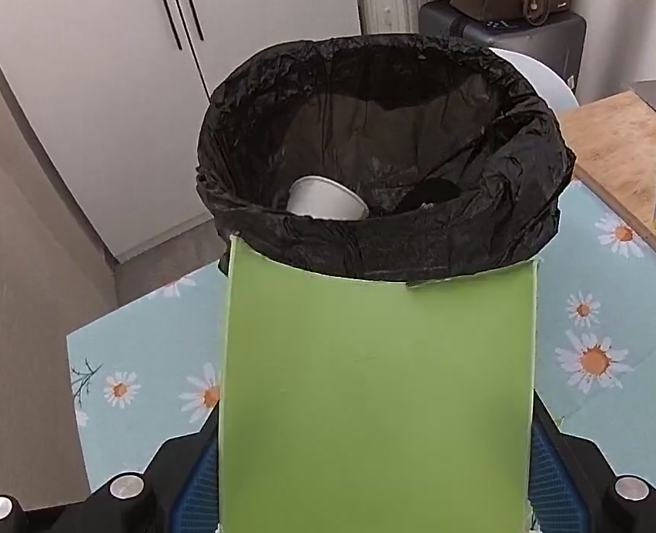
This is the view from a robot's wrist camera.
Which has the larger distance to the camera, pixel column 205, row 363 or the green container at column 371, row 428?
pixel column 205, row 363
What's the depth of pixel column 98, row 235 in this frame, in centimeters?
144.2
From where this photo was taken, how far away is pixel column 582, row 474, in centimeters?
7.5
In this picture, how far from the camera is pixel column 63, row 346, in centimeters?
83.8
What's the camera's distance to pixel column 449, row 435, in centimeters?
10.0
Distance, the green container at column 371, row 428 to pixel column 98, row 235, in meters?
1.552
